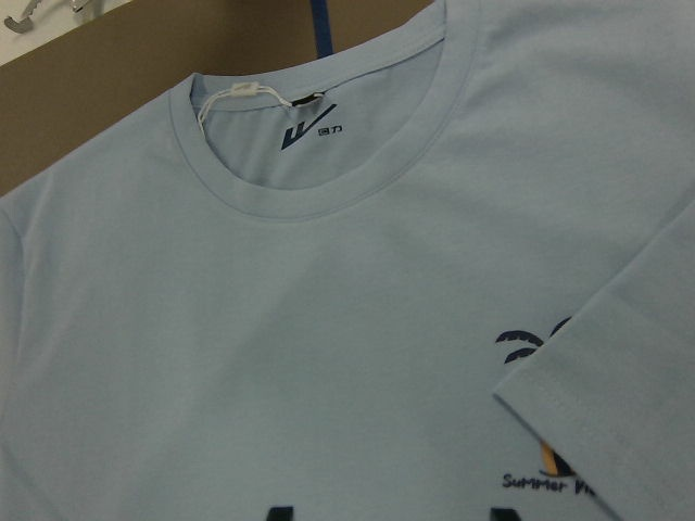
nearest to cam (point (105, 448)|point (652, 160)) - point (652, 160)
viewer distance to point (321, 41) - 29.5 centimetres
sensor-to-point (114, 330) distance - 29.2 centimetres
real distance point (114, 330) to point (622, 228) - 27.0 centimetres
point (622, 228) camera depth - 21.0 centimetres
